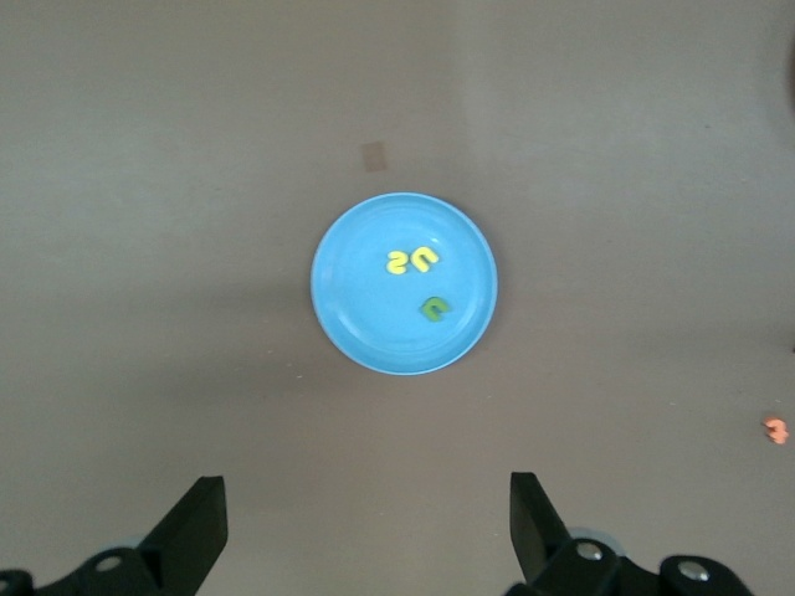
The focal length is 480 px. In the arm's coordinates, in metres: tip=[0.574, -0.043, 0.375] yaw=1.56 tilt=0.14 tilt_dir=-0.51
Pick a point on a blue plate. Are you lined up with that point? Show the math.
Blue plate: at (404, 270)
Going straight down, the gripper lands at: (414, 289)
Gap right in the picture ≈ -0.011 m
Gap up in the picture ≈ 0.022 m
Picture right, in the arm's axes = (cos(yaw), sin(yaw)) = (cos(1.56), sin(1.56)) = (0.011, 1.000)
Picture up, in the arm's axes = (-sin(yaw), cos(yaw)) = (-1.000, 0.011)
Move = gap right × picture right + gap up × picture up = -0.011 × (0.011, 1.000) + 0.022 × (-1.000, 0.011) = (-0.022, -0.011) m
New position = tip + move = (0.574, -0.043) + (-0.022, -0.011) = (0.552, -0.054) m
Distance to move = √((-0.022)² + (-0.011)²) = 0.025 m
Lined up (within 0.02 m)? 0.025 ≥ 0.02, so no
